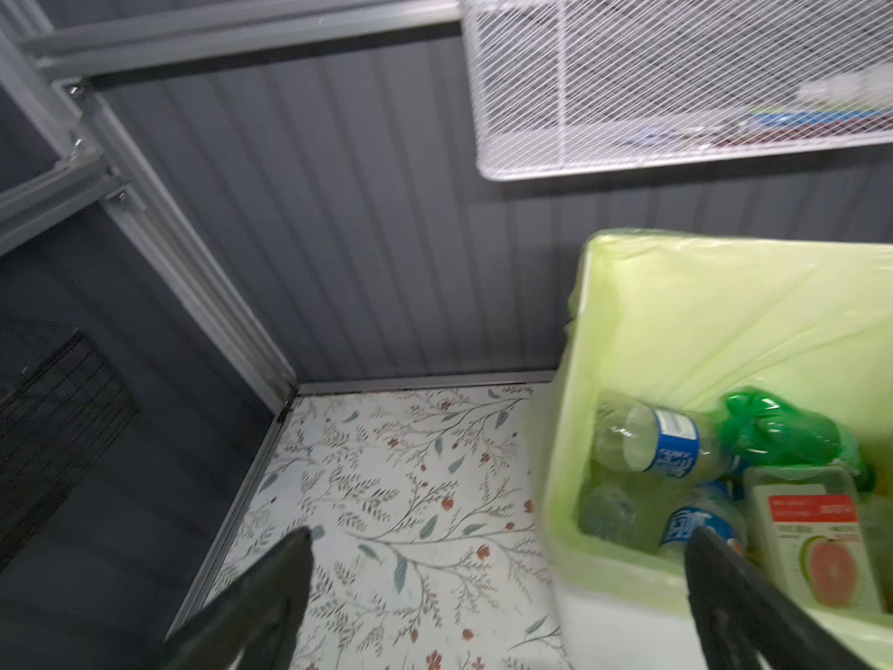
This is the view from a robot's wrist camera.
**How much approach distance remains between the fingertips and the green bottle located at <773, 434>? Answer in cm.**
Approx. 17.4 cm

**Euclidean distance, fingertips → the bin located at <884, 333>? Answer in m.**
Approx. 0.339 m

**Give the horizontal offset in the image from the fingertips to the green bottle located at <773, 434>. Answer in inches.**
8.9 in to the right

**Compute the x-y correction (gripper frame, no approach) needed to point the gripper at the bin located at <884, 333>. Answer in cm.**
28.5 cm to the right and 3.3 cm down

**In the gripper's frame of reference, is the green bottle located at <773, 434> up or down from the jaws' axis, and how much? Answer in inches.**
4.5 in down

